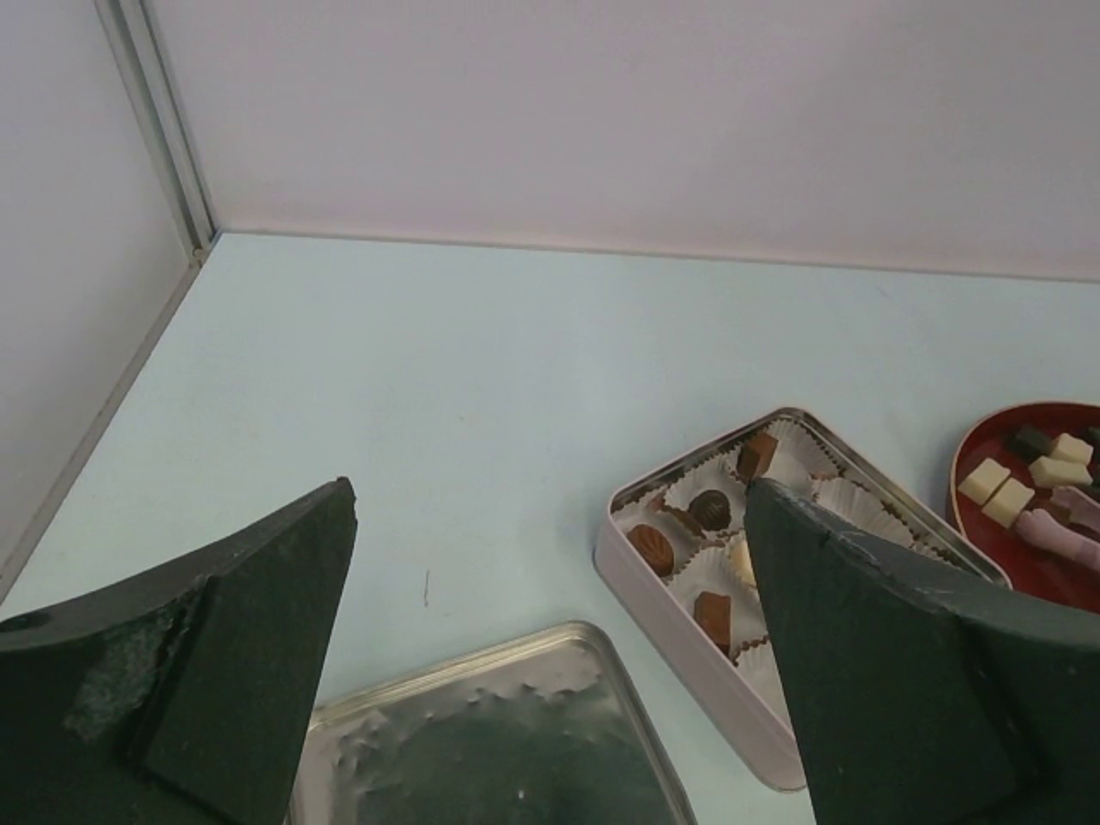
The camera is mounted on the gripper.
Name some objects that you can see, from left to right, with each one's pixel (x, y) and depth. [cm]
- silver metal tray: [550, 726], 36.1 cm
- brown chocolate: [650, 543], 42.8 cm
- white paper candy cup: [684, 545], 43.1 cm
- brown chocolate: [710, 509], 45.4 cm
- white paper candy cup: [710, 569], 41.4 cm
- brown chocolate: [712, 611], 39.7 cm
- white paper candy cup: [714, 473], 46.6 cm
- brown chocolate: [755, 458], 46.7 cm
- white paper candy cup: [798, 459], 48.1 cm
- silver metal tray: [925, 525], 42.2 cm
- cream cube: [985, 480], 49.0 cm
- cream cube: [1013, 495], 48.1 cm
- black candy: [1028, 444], 52.0 cm
- red bowl: [1042, 574], 45.4 cm
- cream cube: [1045, 471], 50.3 cm
- cream cube: [1066, 447], 51.7 cm

